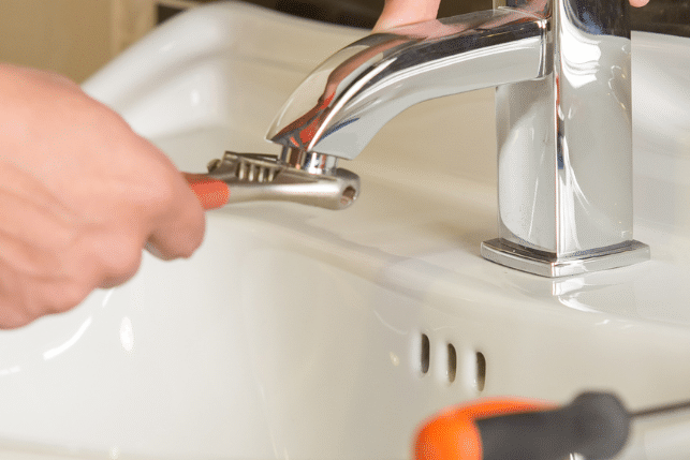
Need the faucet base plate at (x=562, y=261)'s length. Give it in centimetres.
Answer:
Approximately 5.8 centimetres
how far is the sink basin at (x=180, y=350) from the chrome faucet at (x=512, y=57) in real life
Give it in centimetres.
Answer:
Approximately 20.7 centimetres
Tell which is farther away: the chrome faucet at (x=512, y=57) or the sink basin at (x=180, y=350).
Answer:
The sink basin
